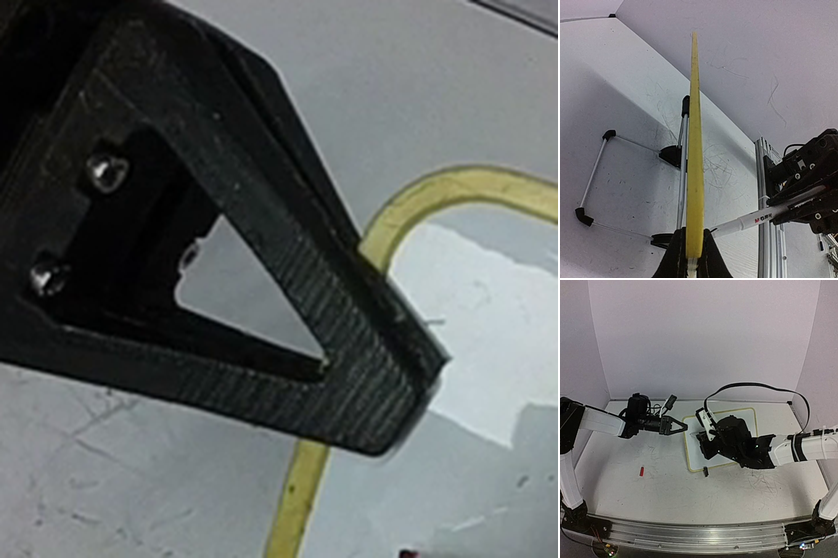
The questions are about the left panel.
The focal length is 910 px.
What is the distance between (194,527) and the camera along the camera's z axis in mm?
316

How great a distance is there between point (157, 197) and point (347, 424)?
52 millimetres

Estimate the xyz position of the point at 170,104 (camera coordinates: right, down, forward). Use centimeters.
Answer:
(-1.7, -2.7, 13.9)

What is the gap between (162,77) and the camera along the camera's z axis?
0.14 meters

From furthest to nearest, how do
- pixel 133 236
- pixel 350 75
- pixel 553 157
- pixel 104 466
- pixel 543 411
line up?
pixel 350 75 → pixel 553 157 → pixel 104 466 → pixel 133 236 → pixel 543 411

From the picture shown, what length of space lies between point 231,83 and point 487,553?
0.09 metres

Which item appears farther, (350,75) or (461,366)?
(350,75)

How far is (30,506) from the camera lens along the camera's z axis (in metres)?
0.33

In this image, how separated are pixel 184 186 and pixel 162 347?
1.31 inches

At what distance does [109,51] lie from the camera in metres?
0.14

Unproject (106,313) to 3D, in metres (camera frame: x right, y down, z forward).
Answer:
(-0.030, 0.006, 0.157)

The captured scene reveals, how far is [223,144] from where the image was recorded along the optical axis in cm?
13.9

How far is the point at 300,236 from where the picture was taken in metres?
0.14

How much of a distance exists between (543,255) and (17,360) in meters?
0.09

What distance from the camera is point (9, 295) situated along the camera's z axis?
0.15 meters

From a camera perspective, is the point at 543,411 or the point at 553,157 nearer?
the point at 543,411

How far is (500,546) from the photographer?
0.14 metres

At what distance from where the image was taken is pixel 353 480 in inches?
6.01

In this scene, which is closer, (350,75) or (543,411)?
(543,411)

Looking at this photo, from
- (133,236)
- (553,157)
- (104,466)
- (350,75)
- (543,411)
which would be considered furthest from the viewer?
(350,75)

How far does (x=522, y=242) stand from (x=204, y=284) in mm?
272

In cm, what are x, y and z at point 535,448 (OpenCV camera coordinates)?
(4.1, 2.7, 13.9)

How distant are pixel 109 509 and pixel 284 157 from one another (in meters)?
0.22
